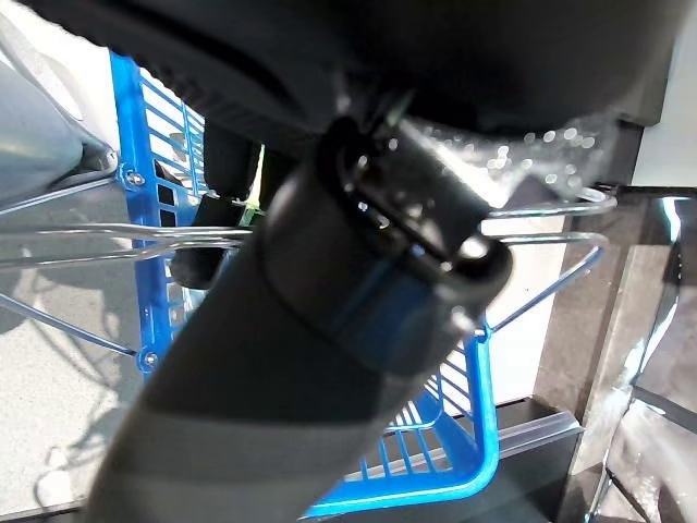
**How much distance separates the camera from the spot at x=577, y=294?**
82.2 cm.

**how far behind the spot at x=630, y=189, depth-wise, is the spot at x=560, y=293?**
19.6 cm.

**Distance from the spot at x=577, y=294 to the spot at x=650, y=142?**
36.4 cm.

